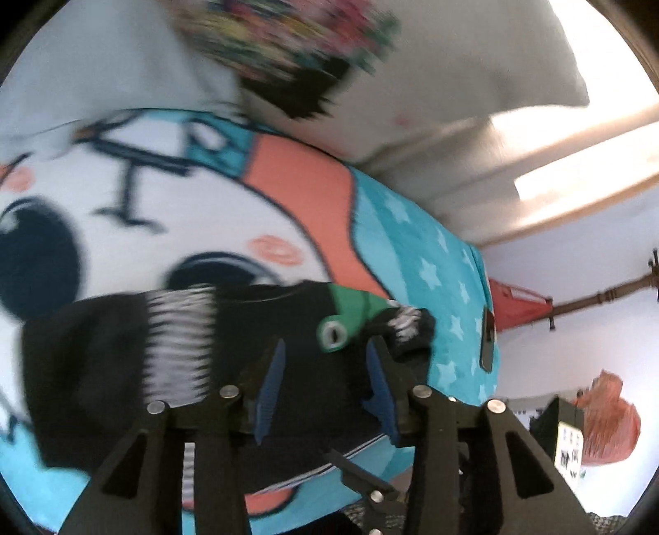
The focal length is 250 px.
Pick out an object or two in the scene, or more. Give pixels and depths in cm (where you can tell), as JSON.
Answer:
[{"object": "dark phone", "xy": [487, 345], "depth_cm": 51.2}, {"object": "cartoon blanket", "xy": [205, 214], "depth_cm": 17.1}, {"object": "black box", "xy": [560, 431]}, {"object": "striped panel", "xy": [181, 341], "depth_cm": 11.8}, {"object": "orange fan", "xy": [609, 419]}, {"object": "dark navy pants", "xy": [255, 353]}]

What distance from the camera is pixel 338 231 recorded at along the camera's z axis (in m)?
0.259

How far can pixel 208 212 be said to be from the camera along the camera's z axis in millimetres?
173

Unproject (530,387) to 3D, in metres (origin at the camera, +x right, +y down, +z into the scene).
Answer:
(0.791, 0.436, 0.673)

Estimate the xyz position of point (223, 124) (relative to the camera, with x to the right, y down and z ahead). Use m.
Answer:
(-0.099, -0.143, 0.193)

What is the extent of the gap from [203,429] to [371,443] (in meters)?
0.194

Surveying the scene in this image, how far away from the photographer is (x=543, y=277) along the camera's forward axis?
0.756 meters

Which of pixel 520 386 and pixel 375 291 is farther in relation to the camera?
pixel 520 386

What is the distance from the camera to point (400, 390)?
0.078 m

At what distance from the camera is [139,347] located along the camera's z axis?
0.324ft

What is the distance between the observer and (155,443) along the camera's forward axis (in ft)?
0.159

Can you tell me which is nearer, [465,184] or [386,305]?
[386,305]

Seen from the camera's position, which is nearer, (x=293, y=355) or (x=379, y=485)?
(x=379, y=485)

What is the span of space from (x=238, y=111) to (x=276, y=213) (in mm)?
122

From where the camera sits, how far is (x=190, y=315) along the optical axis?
126mm

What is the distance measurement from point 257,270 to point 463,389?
1.337ft

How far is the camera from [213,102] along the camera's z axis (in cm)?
17.6

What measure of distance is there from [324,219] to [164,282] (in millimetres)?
161
